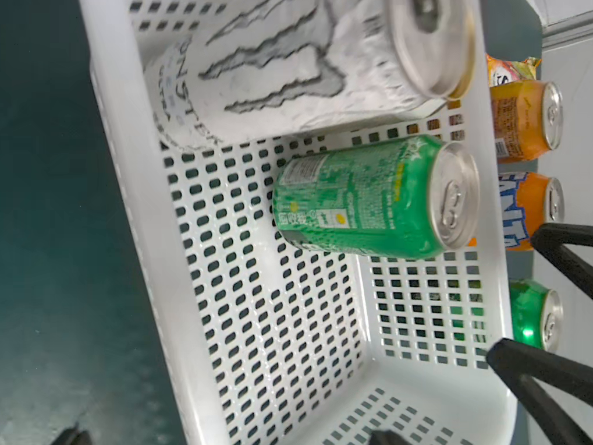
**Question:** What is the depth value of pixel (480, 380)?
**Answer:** 12.6 in

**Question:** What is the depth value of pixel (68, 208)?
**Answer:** 7.1 in

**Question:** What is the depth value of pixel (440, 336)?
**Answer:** 12.9 in

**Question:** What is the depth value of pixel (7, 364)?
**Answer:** 6.3 in

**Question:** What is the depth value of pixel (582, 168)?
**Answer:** 30.1 in

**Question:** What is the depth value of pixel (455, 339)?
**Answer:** 12.6 in

